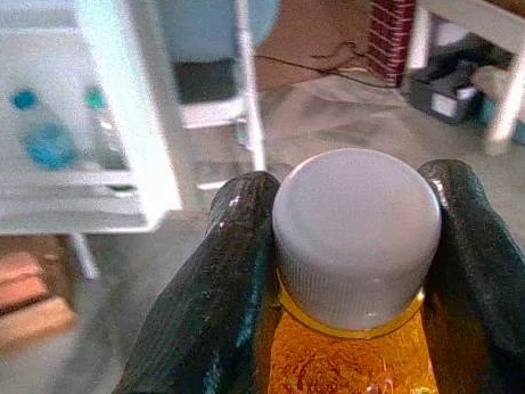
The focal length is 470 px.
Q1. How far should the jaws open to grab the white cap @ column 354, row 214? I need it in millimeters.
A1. Roughly 26 millimeters.

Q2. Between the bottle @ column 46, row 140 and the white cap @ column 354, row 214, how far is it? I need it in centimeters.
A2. My estimate is 75.2 centimeters.

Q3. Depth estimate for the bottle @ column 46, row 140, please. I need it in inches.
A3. Close to 27.7 inches.

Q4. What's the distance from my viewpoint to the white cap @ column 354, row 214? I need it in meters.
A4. I'd say 0.076 meters.

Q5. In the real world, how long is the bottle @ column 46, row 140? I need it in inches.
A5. It comes to about 5.0 inches.

